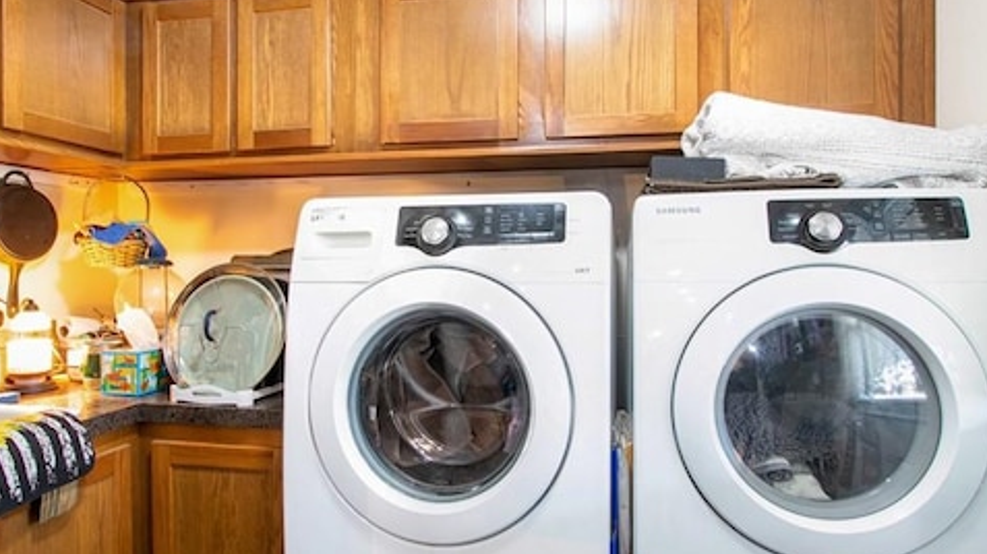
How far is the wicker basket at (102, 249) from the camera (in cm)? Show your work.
Edge pixels: (124, 178), (124, 269)
Actual size ≈ 29.6 cm
Size in pixels = 269 − 178 = 91 px
Focal length ≈ 590 px
Depth = focal length × actual size / size in pixels = 590 × 29.6 / 91 = 191.9 cm
